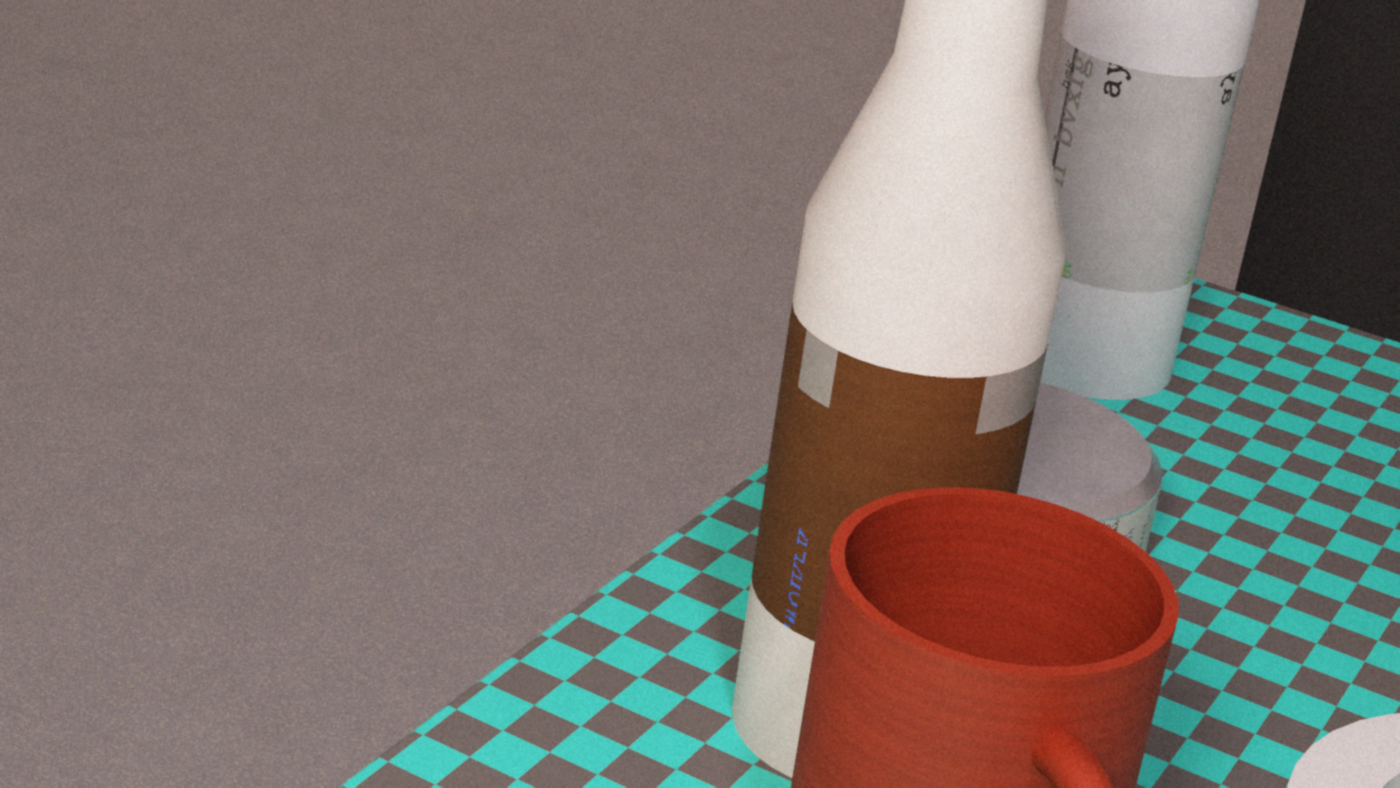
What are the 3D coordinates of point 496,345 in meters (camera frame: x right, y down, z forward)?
(-0.251, -0.060, 2.831)

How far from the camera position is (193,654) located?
85.52 inches

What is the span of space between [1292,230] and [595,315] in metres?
1.784

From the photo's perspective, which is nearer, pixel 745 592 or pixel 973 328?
pixel 973 328

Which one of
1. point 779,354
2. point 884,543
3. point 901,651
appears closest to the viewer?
point 901,651

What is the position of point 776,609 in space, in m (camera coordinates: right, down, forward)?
(0.018, 0.052, 0.552)

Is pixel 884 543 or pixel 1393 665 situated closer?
pixel 884 543

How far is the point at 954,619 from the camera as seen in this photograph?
0.518 metres

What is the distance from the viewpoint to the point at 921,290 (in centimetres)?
50.0

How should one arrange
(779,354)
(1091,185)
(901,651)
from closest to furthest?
(901,651)
(1091,185)
(779,354)

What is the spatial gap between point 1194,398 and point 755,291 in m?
2.288

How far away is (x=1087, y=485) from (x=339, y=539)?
181.3cm

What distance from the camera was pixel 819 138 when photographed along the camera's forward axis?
11.857 feet

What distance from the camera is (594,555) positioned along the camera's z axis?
95.15 inches

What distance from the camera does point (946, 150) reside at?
49.5 cm

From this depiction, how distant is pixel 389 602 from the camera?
2.291 metres

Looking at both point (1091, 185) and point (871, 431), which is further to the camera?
point (1091, 185)

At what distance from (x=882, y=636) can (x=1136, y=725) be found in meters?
0.057

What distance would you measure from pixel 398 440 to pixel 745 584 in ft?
6.490

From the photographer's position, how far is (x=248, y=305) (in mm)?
2849

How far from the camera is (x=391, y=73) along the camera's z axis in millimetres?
3649

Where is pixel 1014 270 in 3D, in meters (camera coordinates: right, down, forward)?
(0.069, -0.027, 0.502)

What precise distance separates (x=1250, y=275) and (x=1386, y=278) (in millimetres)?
72
